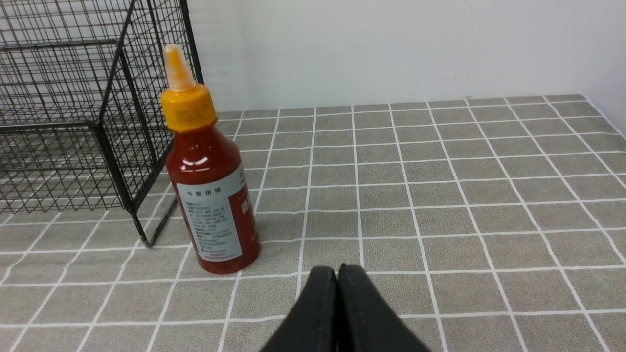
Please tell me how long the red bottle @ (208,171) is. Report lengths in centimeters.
roughly 18 centimeters
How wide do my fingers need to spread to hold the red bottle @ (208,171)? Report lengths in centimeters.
roughly 5 centimeters
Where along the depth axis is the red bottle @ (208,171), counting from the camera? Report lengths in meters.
roughly 0.31 meters
